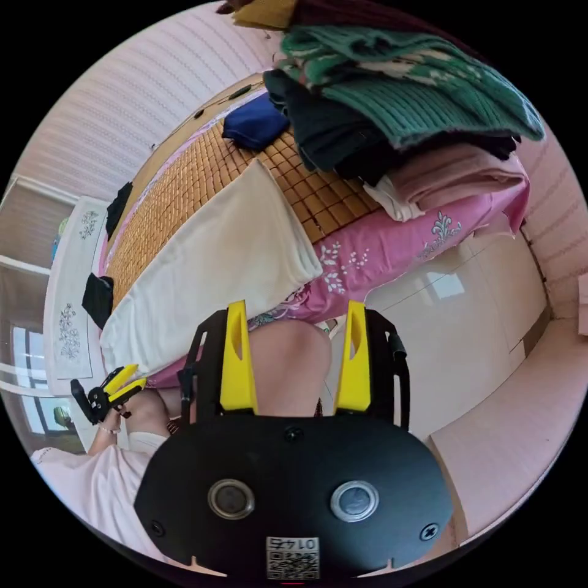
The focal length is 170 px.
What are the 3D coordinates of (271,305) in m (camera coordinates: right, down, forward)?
(-0.030, 0.008, 0.212)

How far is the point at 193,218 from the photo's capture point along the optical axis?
277mm

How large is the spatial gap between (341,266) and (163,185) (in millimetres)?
707

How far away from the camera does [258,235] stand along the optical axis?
22.0 cm

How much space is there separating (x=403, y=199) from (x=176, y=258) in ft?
1.260

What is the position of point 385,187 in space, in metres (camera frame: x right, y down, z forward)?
(0.102, -0.126, 0.153)

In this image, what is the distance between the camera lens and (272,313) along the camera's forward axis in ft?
0.769

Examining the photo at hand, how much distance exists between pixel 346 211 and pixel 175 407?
0.740 metres

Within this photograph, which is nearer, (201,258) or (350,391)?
(350,391)

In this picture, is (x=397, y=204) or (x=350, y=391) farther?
(x=397, y=204)

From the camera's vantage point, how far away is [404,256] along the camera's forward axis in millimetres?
190

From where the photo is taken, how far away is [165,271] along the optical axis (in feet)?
0.998

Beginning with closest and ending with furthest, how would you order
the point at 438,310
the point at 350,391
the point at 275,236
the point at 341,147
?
the point at 350,391 → the point at 341,147 → the point at 275,236 → the point at 438,310

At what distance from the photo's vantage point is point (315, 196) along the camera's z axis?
204 millimetres

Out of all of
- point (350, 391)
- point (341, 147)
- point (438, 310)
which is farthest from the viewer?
point (438, 310)

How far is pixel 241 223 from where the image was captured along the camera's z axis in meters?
0.233

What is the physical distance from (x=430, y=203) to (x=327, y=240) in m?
0.126

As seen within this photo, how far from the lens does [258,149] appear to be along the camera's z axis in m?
0.250

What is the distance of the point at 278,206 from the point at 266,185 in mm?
52

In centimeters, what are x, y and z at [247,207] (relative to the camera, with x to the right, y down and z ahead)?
(-7.2, -13.7, 23.0)

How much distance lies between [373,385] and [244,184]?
30.8 cm

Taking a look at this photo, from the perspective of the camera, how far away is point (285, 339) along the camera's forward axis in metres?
0.219

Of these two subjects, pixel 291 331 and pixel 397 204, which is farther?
pixel 291 331
